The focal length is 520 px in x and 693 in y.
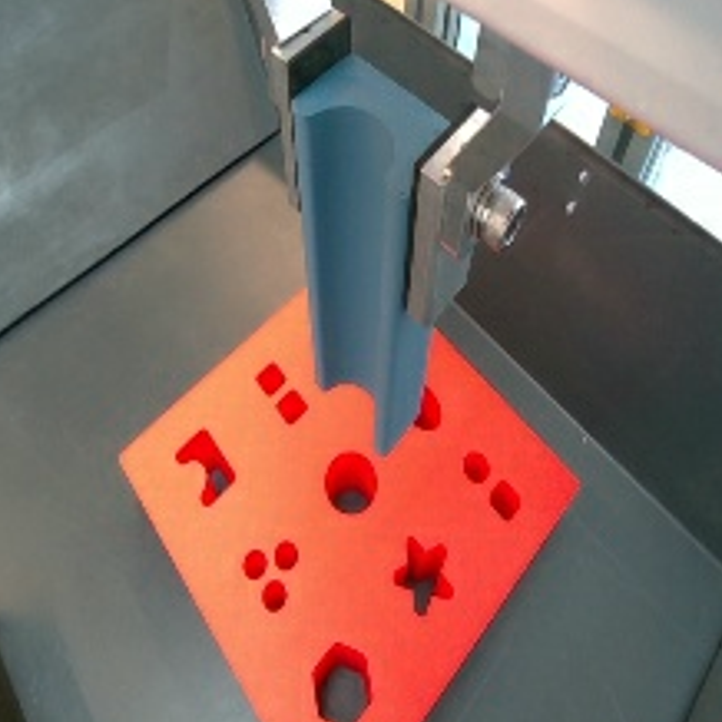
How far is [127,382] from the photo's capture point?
43.7cm

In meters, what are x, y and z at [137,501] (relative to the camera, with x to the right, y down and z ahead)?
(-0.172, 0.081, 0.392)

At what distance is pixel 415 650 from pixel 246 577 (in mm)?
108

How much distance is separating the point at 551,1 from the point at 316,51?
0.238 ft

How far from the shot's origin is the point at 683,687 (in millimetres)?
351

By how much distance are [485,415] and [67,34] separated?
1.506ft

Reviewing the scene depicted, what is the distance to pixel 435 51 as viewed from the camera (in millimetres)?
364

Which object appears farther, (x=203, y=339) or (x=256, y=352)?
(x=203, y=339)

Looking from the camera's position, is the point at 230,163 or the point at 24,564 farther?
the point at 230,163

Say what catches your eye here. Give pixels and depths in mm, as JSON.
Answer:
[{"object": "slab", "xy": [362, 299], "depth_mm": 163}, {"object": "red board", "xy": [462, 630], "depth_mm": 313}]

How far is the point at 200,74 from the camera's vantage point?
53.6 cm

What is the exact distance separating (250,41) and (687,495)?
0.530m

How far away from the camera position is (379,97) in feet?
0.410

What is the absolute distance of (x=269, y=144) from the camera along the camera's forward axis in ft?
1.893

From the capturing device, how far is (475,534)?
33.8 cm

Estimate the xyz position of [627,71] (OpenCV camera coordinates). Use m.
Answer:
(0.034, -0.028, 0.066)

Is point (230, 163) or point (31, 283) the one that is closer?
point (31, 283)

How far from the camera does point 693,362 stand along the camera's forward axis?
336mm
